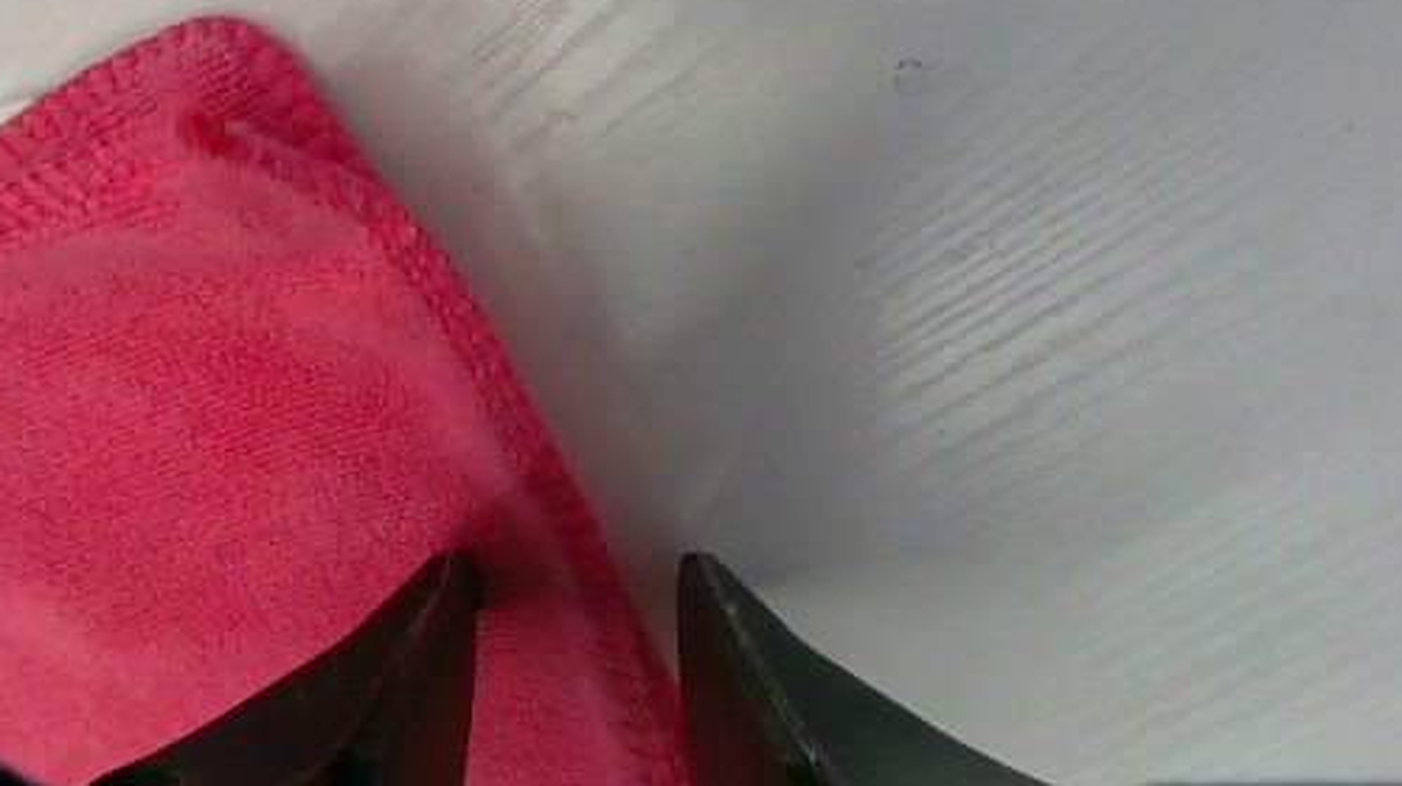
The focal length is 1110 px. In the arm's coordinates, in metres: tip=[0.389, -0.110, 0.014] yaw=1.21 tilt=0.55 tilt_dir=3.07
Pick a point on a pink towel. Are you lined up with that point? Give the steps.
Pink towel: pixel (77, 444)
Going straight down, the gripper lands at: (573, 579)
Error right in the image ≈ -0.069 m
Error up in the image ≈ 0.016 m
Image right, in the arm's axes = (cos(yaw), sin(yaw)) = (cos(1.21), sin(1.21)) = (0.353, 0.936)
Image up, in the arm's axes = (-sin(yaw), cos(yaw)) = (-0.936, 0.353)
Move = error right × image right + error up × image up = -0.069 × (0.353, 0.936) + 0.016 × (-0.936, 0.353) = (-0.039, -0.059) m
Goal = tip + move = (0.389, -0.110) + (-0.039, -0.059) = (0.350, -0.169) m
Distance to move = √((-0.039)² + (-0.059)²) = 0.071 m
Lined up (within 0.02 m)? 0.071 ≥ 0.02, so no
